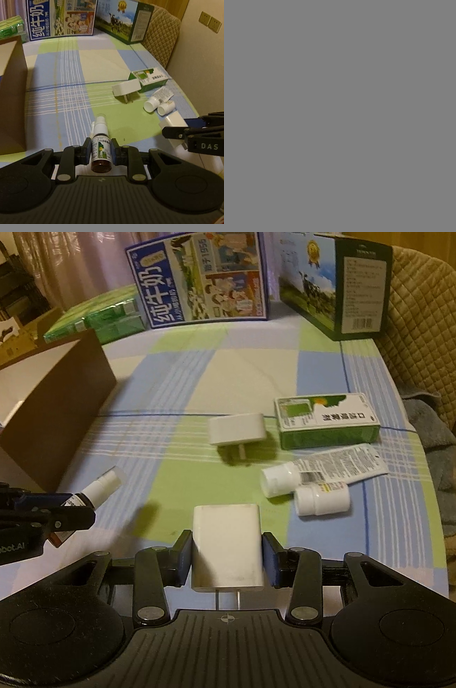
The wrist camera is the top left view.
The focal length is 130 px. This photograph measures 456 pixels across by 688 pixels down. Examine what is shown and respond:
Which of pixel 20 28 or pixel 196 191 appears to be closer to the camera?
pixel 196 191

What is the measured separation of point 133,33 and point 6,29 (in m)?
0.517

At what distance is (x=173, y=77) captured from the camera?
3.079ft

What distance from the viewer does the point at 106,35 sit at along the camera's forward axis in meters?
0.519

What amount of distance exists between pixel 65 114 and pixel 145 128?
0.174m

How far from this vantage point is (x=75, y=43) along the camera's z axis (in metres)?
0.430

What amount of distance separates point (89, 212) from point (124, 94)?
0.810 ft

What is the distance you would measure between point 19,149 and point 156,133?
0.273 m

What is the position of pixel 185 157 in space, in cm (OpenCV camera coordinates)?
(16.9, 10.4, 24.4)

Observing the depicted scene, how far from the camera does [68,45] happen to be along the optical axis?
41.4 centimetres

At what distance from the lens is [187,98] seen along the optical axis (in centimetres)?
37.2

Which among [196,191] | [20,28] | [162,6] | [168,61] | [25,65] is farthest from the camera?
[168,61]

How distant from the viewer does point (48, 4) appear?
0.995ft

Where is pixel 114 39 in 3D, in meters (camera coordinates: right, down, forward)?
(0.018, -0.319, 0.507)

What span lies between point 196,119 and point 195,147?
90 mm

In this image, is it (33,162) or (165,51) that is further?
(165,51)

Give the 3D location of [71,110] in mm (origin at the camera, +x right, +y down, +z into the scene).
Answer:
(-85, -3, 260)

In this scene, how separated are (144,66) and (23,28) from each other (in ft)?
1.622

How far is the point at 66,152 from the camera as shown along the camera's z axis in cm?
9.1

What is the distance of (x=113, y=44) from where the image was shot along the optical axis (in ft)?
1.553

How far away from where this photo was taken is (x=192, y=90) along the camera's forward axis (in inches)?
31.30

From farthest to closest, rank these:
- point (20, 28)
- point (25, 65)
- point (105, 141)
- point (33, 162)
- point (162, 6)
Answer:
point (162, 6) > point (20, 28) > point (25, 65) > point (105, 141) > point (33, 162)

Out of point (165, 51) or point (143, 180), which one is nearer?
point (143, 180)
